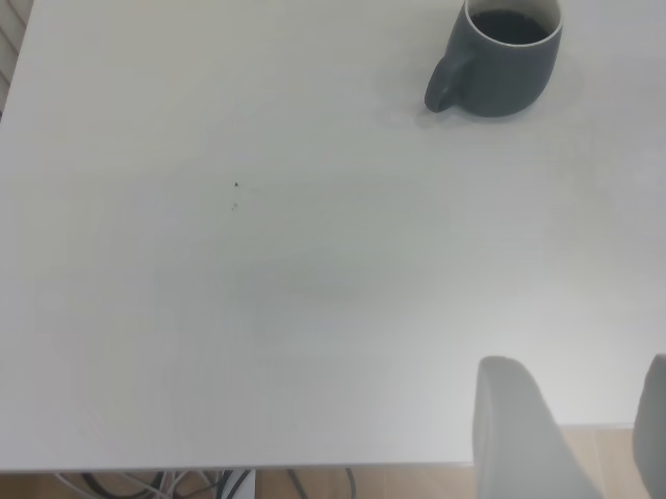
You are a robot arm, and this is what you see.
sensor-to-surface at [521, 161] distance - 562 mm.
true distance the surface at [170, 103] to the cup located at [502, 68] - 299 mm.
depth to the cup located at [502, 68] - 519 mm.
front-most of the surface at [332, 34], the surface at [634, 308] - The surface at [634, 308].
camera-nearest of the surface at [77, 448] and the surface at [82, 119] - The surface at [77, 448].
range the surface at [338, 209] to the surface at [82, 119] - 254 mm.
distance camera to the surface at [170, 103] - 596 mm.
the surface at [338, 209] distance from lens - 544 mm.
